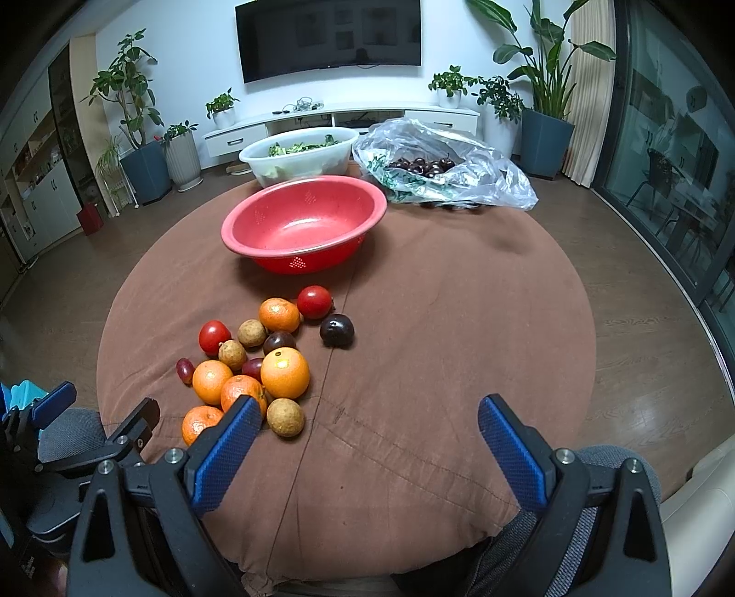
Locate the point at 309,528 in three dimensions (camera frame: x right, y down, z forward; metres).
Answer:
(-0.039, 0.138, 0.145)

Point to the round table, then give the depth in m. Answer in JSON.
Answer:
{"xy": [460, 322], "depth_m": 0.255}

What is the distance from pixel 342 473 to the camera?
0.172 metres

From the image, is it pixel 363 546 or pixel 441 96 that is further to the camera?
pixel 441 96

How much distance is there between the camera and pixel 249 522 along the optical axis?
144 millimetres

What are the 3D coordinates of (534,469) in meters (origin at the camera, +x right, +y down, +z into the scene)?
(0.048, 0.043, 0.062)

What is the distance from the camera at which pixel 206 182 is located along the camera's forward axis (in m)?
1.865

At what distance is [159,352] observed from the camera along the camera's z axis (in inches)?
9.48

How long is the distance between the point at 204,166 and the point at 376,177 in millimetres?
2368

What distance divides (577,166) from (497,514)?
2.608 metres

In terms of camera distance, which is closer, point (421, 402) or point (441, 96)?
point (421, 402)

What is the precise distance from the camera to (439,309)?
0.871 ft

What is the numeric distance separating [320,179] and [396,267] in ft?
0.589

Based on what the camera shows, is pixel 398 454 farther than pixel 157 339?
No

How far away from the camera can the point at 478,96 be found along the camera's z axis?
4.763 ft

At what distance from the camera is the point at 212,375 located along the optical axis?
192 mm

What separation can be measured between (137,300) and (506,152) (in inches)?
89.49

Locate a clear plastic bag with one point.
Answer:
[460, 175]

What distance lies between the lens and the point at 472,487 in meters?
0.159
